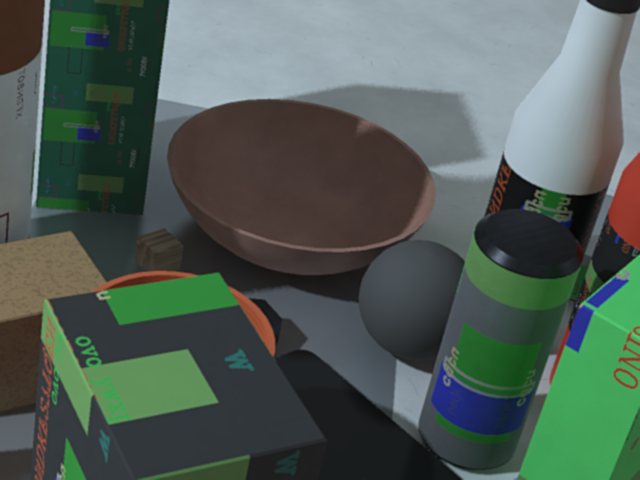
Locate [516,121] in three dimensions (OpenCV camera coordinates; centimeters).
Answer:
(10.4, -6.3, 74.3)

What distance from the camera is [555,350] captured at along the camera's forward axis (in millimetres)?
816

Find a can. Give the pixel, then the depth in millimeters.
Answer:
(498, 337), 667 millimeters

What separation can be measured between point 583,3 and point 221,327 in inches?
11.65

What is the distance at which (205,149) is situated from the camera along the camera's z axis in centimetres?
87.2

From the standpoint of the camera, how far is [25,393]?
2.289ft

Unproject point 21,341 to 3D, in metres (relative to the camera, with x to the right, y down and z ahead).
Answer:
(-0.144, 0.049, 0.675)

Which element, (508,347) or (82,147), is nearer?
(508,347)

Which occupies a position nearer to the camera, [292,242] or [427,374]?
[427,374]

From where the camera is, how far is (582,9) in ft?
2.307

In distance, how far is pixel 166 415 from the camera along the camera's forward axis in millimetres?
470

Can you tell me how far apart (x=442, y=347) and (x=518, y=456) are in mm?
82

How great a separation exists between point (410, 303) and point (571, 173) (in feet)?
0.357

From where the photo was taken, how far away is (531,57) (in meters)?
1.121

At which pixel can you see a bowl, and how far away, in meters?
[299, 184], 0.899 meters

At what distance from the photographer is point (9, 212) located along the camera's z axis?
28.01 inches

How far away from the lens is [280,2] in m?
1.122

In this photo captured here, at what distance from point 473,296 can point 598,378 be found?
0.112m

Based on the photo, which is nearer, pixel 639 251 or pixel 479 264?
pixel 479 264
